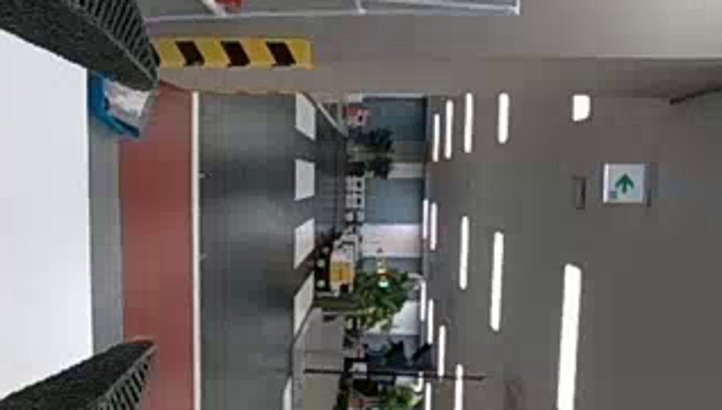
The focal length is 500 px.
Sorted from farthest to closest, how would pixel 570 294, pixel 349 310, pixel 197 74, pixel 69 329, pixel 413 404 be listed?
pixel 413 404
pixel 349 310
pixel 570 294
pixel 197 74
pixel 69 329

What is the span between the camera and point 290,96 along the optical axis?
6.363 meters

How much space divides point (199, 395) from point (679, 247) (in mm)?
2948

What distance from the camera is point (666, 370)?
2.722m

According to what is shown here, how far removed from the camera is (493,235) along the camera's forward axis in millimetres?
6876

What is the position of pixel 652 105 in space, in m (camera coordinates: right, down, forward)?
(1.723, -0.586, 2.945)

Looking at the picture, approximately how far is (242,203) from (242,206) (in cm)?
1.9

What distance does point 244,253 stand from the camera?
4177 millimetres

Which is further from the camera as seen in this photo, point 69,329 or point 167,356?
point 167,356

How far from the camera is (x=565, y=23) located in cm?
195.3

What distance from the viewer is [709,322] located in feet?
7.842

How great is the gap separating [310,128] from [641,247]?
5857 millimetres

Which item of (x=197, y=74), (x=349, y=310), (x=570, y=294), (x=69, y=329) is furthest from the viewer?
(x=349, y=310)

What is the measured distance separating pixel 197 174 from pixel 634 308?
2.838 m

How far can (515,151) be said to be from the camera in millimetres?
5863

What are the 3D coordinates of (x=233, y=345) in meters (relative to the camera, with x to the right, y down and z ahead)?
(-1.022, 1.122, 3.901)

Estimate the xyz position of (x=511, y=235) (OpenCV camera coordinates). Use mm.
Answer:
(1791, 370, 5922)

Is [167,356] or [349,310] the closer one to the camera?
[167,356]

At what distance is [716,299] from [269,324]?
407.9cm

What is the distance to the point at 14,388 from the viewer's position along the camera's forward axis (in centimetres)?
38.1

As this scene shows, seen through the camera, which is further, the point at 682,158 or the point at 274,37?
the point at 682,158

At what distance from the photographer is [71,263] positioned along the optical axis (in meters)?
0.451

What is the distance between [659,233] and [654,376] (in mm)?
829
